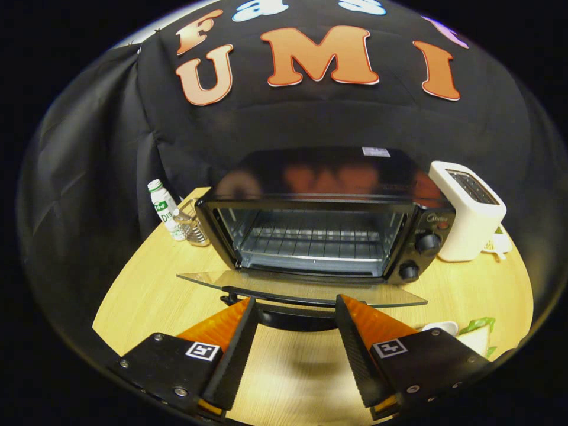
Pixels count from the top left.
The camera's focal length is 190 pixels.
What is the distance between the wooden table near [158, 284] and the green cap near [154, 186], measured point to point (cm)? Don't use digits.
Twenty-five centimetres.
Do you think the green cap near [154, 186] or the black toaster oven near [323, 177] is closer to the camera?
The black toaster oven.
What distance is the wooden table near [158, 284] from the camera at (cm)? Don't use digits.
Thirty-four centimetres.
is the spot at pixel [417, 202] more distant from the lens than the spot at pixel [225, 240]
(Y/N)
N.
Give me the depth of the spot at pixel [271, 184]. Give it in cm. Don't use digits.
Twenty-three centimetres.
From where this photo was taken, how far away is the spot at pixel [397, 105] (cm)? Don't use digits.
Forty-two centimetres.
Which lies at the greater depth: the spot at pixel [447, 291] or the spot at pixel [165, 268]?
The spot at pixel [165, 268].
